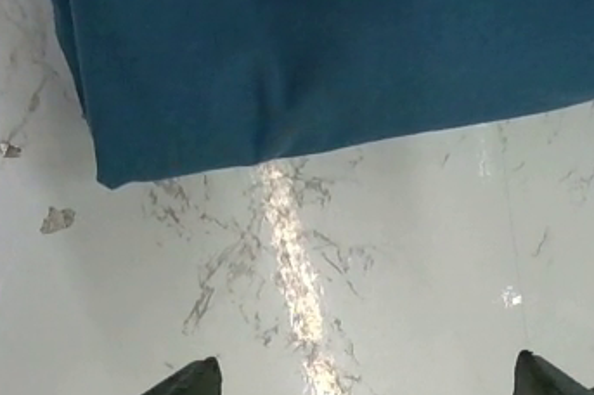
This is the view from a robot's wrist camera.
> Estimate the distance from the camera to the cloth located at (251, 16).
19.9cm.
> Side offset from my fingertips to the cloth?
3.3cm to the left, approximately.
